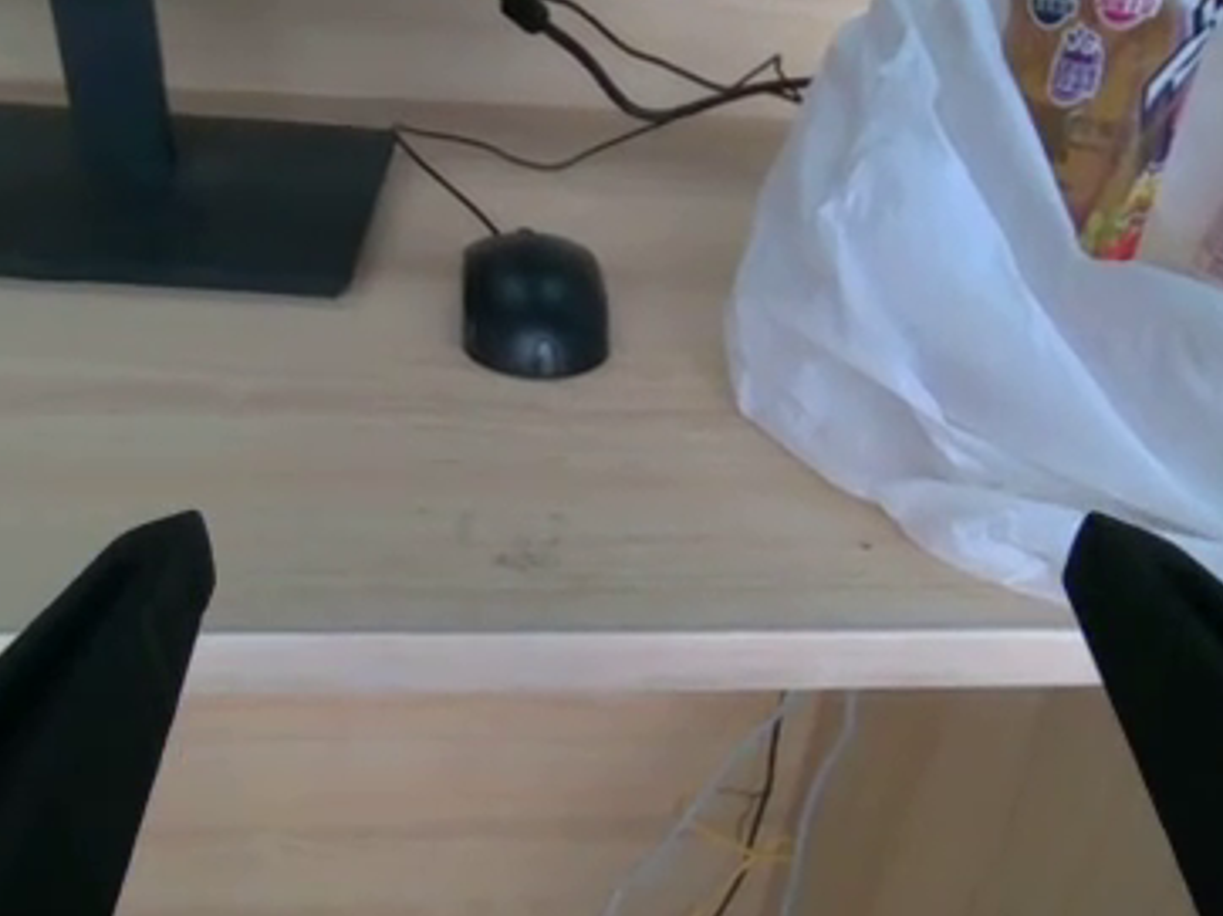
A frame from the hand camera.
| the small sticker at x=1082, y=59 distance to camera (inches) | 13 |
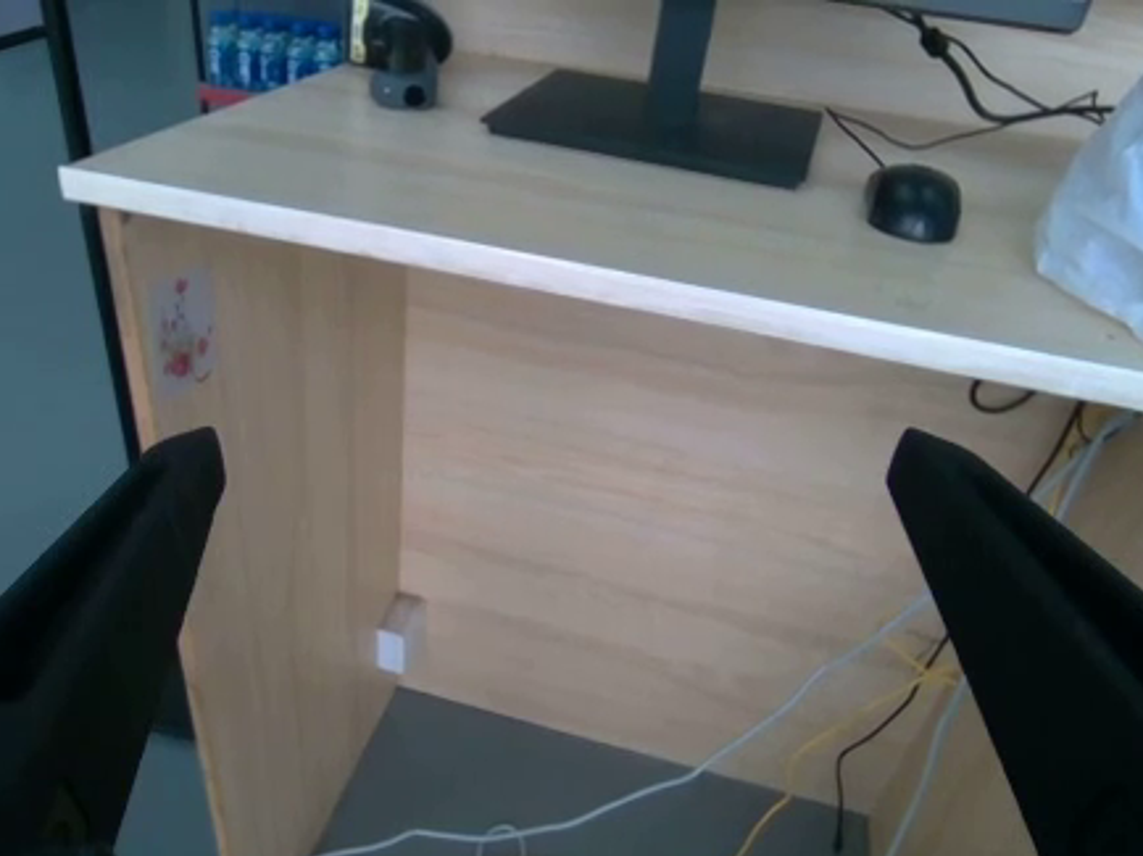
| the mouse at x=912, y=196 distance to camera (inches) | 20 |
